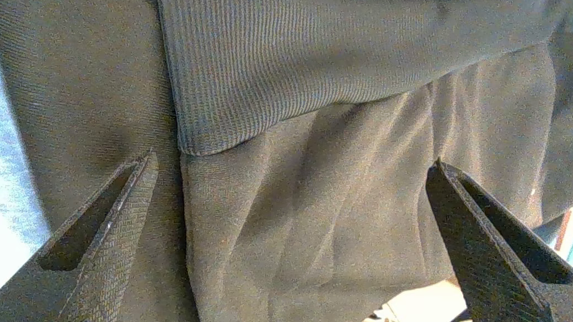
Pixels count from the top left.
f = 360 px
Which one is more in the foreground, the ribbed cuff at x=297, y=59 or the fabric at x=309, y=215?
Answer: The ribbed cuff.
How far is the spot at x=106, y=98 from where the picture was taken in centimetres?
Answer: 12.5 cm.
Could you work out the distance between the ribbed cuff at x=297, y=59 and the fabric at x=309, y=215 in centimetres?
Answer: 7.8 cm.
Which lies at a shorter distance from the camera: the spot at x=128, y=96 or the spot at x=405, y=146?
Answer: The spot at x=128, y=96.
Along the viewing direction, how far away is the spot at x=414, y=31 in centimetres?
Answer: 20.3 cm.
i need the depth for the spot at x=436, y=134
I need it in centimetres.
Answer: 25.3 cm.
Report the point-to-point distance between the spot at x=183, y=62 and the spot at x=436, y=134. I need it in centimetres.
Answer: 18.5 cm.
For this image, determine the depth of the spot at x=183, y=62. I need it in centimetres.
Answer: 13.1 cm.
